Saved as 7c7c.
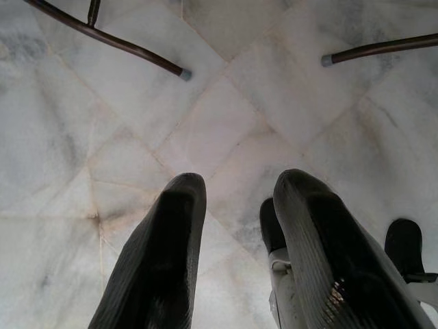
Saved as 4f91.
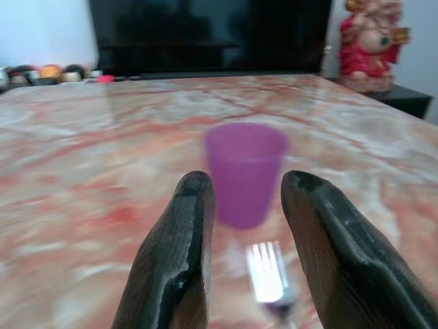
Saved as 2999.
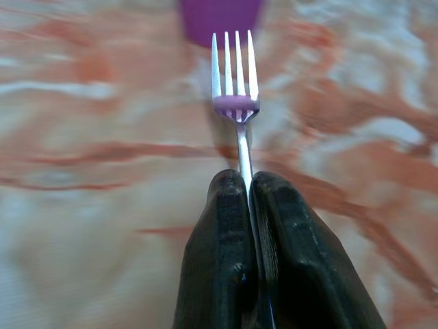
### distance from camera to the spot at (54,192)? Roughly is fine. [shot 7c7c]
approx. 723 mm

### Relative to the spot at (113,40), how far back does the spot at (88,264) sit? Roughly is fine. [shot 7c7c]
approx. 103 mm

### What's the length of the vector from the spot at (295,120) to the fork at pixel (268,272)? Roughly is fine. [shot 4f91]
approx. 360 mm

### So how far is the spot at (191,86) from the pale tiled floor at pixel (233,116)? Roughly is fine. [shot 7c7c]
approx. 129 mm

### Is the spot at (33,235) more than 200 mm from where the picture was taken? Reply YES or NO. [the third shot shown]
NO

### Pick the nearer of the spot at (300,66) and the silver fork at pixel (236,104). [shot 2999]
the silver fork at pixel (236,104)

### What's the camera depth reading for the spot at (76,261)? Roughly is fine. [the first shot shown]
approx. 705 mm

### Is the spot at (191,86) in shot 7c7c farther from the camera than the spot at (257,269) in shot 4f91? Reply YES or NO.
YES

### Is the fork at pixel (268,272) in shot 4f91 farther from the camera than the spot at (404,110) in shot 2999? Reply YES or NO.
YES

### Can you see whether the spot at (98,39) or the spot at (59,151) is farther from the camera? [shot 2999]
the spot at (98,39)

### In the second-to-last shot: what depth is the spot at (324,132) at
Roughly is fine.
approx. 475 mm

